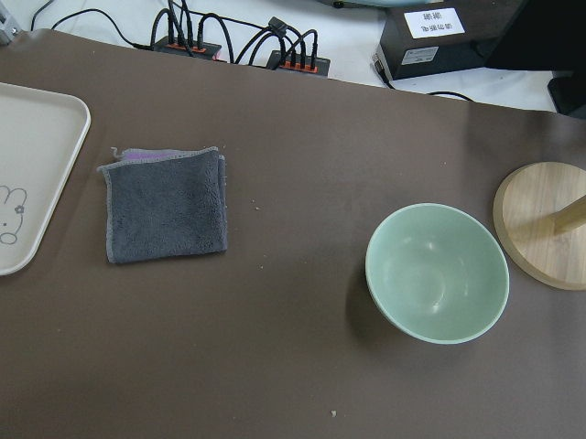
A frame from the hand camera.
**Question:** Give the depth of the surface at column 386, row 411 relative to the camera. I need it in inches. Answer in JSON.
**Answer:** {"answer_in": 15.8}

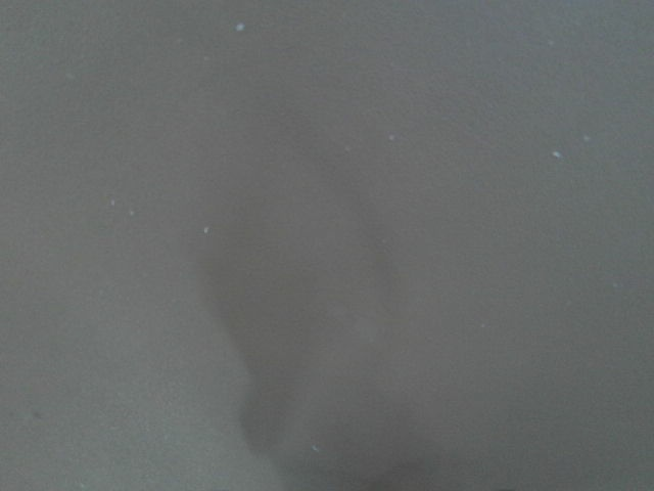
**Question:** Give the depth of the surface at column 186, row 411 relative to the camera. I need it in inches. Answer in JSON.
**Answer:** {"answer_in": 6.0}

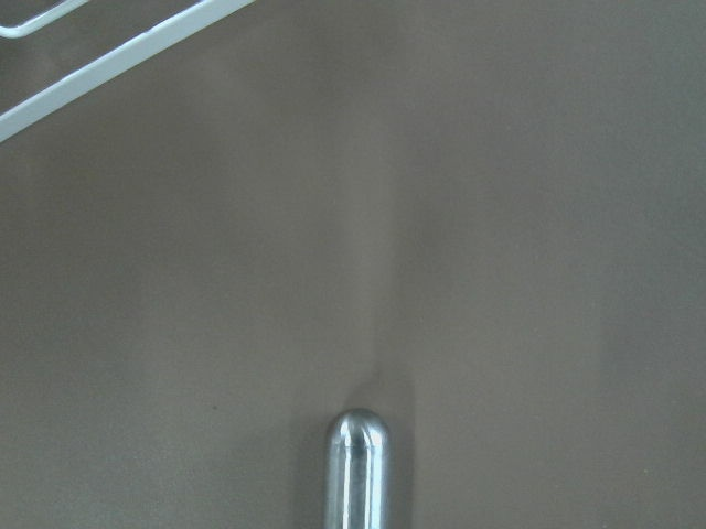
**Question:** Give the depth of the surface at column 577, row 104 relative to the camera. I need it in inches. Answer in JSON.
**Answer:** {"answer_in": 7.2}

